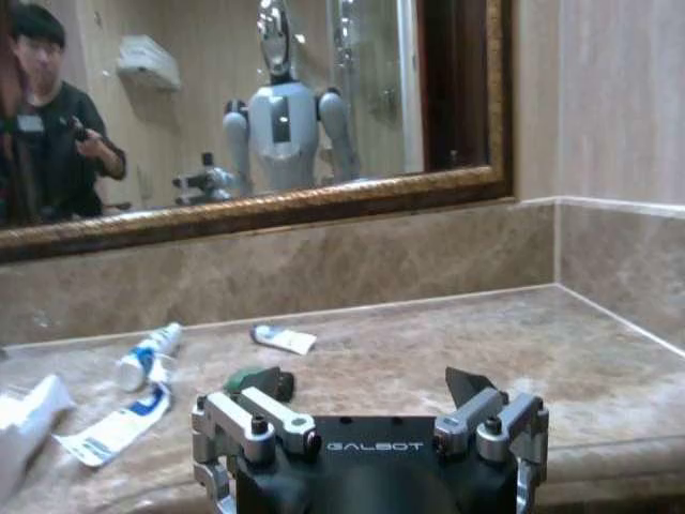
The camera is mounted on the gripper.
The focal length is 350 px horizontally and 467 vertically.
viewer distance to point (431, 342) - 51 cm
point (188, 216) distance from lens - 65 cm
point (538, 275) depth (from camera) - 65 cm
straight-line distance point (320, 314) to point (379, 392) - 28 cm
